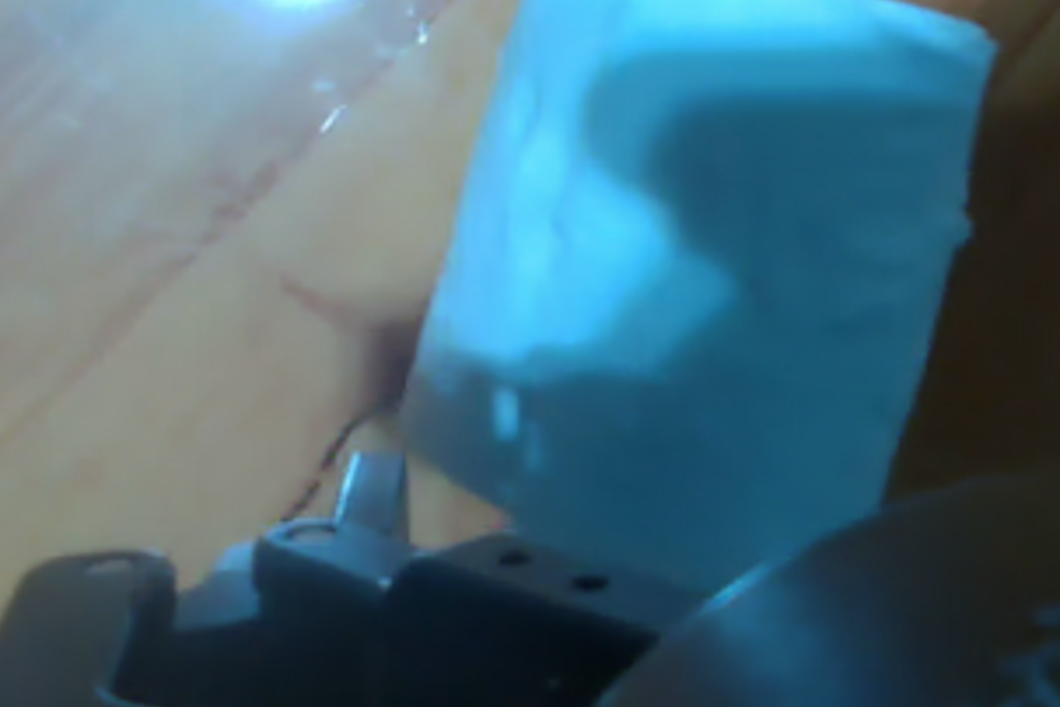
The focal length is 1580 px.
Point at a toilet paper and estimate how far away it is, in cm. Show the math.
Pixel: (715, 194)
Endpoints: (464, 200), (928, 332)
Size in the image = √((928 - 464)² + (332 - 200)²) = 482 px
True size ≈ 8.9 cm
Distance = focal length · true size / size in the image = 1580 · 8.9 / 482 = 29.2 cm
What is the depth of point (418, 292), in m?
0.36
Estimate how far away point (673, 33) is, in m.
0.27
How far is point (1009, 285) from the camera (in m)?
0.37
